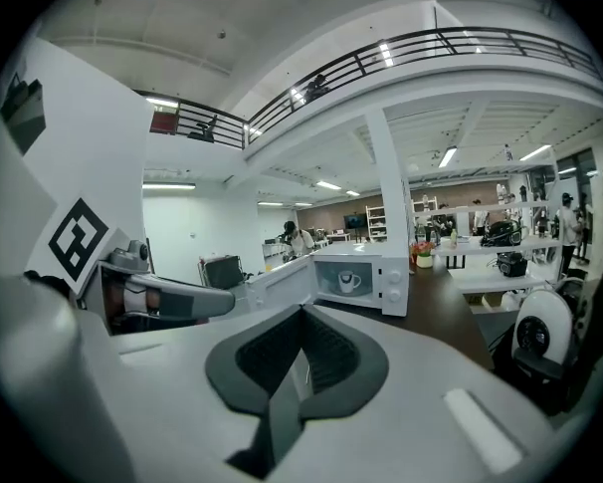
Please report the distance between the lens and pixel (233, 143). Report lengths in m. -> Its depth is about 2.6 m.
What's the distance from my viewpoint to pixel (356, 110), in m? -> About 1.3 m from the camera.
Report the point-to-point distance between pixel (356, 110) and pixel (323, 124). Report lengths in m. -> That's roughly 0.4 m.
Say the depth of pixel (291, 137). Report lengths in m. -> 1.9 m.
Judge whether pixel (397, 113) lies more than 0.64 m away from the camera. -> Yes.
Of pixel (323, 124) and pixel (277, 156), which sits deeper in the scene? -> Pixel (277, 156) is further.
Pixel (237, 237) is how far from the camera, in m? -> Close to 3.7 m.
